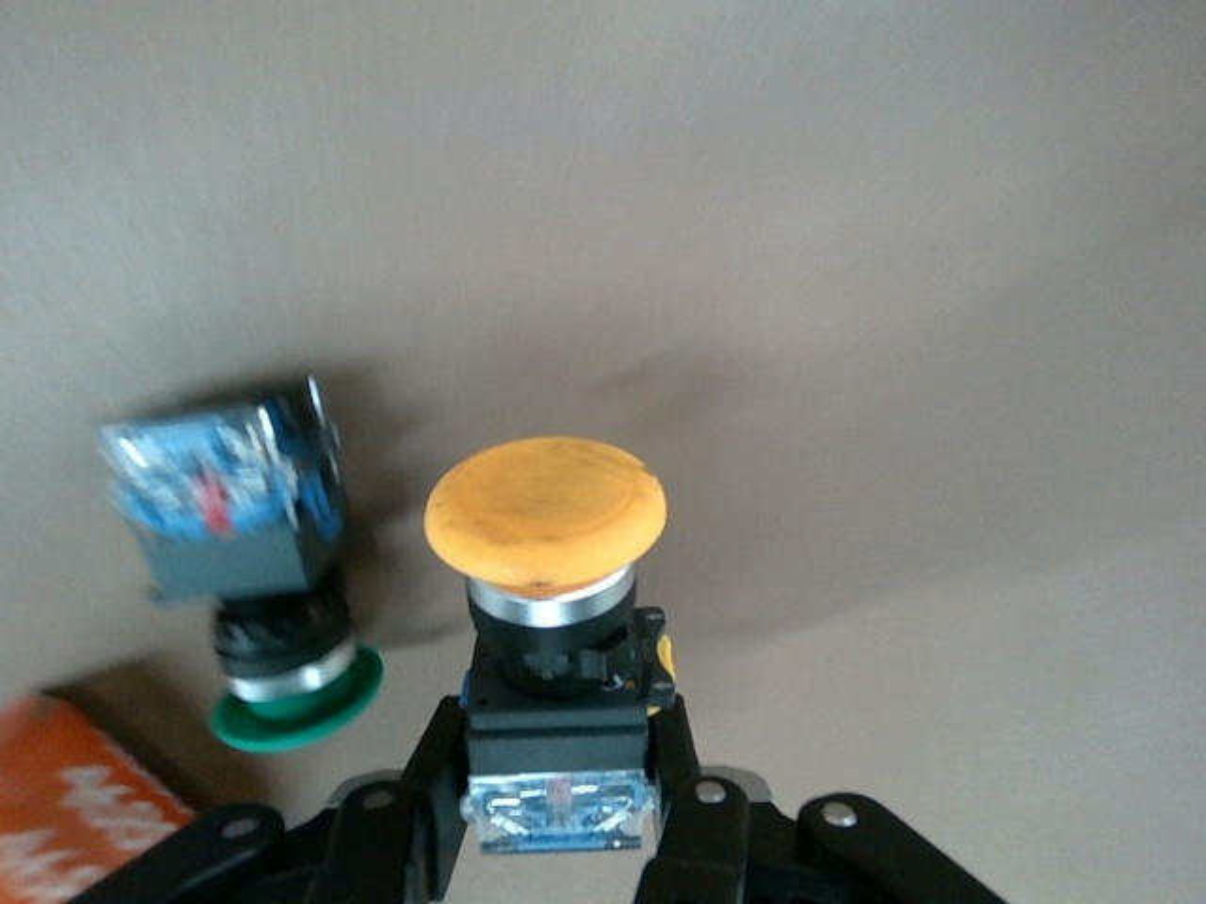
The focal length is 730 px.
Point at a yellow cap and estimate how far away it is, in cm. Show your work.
Position in the image: (541, 516)
Edges: (430, 543), (661, 486)
Span in the image = sqrt((661 - 430)**2 + (543 - 486)**2) = 238 px
Actual span ~ 3.8 cm
Distance = focal length * actual span / span in the image = 730 * 3.8 / 238 = 11.7 cm
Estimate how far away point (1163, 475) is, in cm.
18.3
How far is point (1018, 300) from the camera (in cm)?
16.4
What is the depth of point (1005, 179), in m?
0.154
